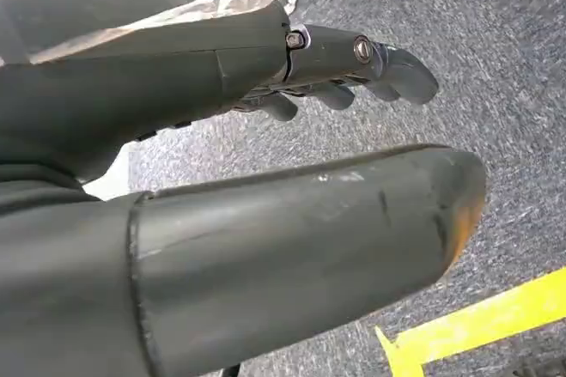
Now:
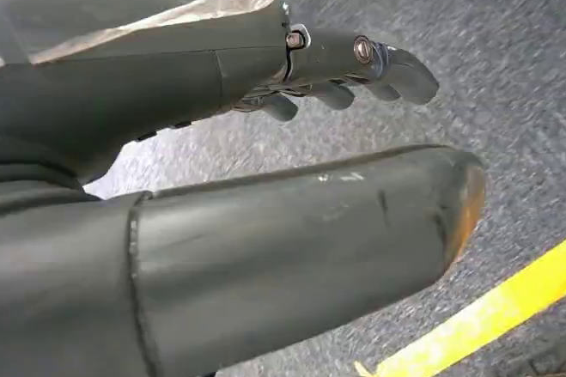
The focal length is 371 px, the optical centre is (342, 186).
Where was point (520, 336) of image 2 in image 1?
[555, 332]
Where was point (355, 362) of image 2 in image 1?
[375, 327]
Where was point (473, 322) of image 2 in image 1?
[506, 309]
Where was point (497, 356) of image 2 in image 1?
[526, 348]
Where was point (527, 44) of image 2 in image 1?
out of view
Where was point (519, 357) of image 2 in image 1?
[550, 353]
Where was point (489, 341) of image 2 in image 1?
[519, 331]
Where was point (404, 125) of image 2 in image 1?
[462, 91]
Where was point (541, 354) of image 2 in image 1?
out of view
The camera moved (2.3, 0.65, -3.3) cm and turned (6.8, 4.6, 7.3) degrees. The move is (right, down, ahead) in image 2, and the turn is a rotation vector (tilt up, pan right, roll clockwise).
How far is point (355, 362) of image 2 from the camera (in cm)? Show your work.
Same point in image 1: (375, 327)
Lens distortion: small
With the camera's turn undone = (375, 327) rotated by (-6.8, -4.6, -7.3) degrees = (368, 375)
Parallax in x = 368 - 355 = 13 px
Pixels from centre = 368 - 342 = 26 px
Depth = (focal length × move right - pixels from centre × move ahead) / parallax = (371 × 2.3 - 26 × (-3.3)) / 13 = (853.3 - (-85.8)) / 13 = 939.1 / 13 = 72.2 cm
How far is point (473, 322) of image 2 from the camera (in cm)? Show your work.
Same point in image 1: (506, 309)
Lens distortion: small
With the camera's turn undone = (506, 309) rotated by (-6.8, -4.6, -7.3) degrees = (495, 334)
Parallax in x = 495 - 473 = 22 px
Pixels from centre = 495 - 342 = 153 px
Depth = (focal length × move right - pixels from centre × move ahead) / parallax = (371 × 2.3 - 153 × (-3.3)) / 22 = (853.3 - (-504.9)) / 22 = 1358.2 / 22 = 61.7 cm
